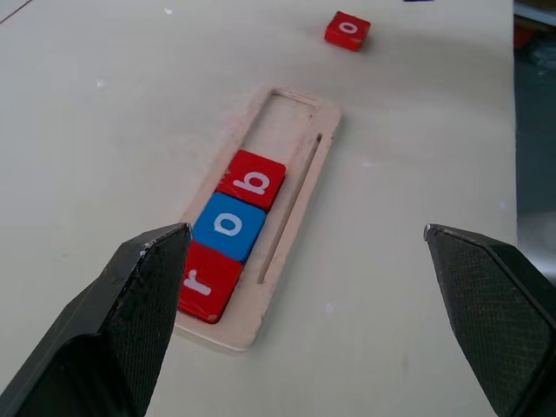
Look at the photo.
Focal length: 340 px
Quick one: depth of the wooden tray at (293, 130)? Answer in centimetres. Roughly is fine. 23
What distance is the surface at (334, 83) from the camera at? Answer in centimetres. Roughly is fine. 25
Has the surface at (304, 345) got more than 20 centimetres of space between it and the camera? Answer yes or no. no
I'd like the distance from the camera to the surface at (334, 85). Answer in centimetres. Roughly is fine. 25
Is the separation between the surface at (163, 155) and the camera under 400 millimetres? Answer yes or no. yes
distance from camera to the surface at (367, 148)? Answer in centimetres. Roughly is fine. 23
